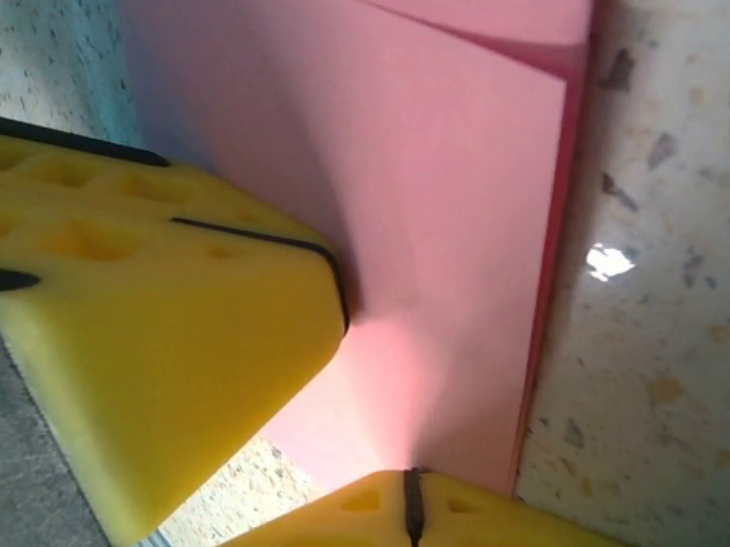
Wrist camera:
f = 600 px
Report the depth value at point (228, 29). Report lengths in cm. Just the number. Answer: 8.6
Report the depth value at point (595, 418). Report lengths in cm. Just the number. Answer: 6.2
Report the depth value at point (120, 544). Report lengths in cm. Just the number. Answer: 7.1
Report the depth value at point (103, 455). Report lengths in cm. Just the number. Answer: 6.6
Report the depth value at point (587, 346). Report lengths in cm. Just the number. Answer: 6.0
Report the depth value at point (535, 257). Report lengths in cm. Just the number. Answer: 5.9
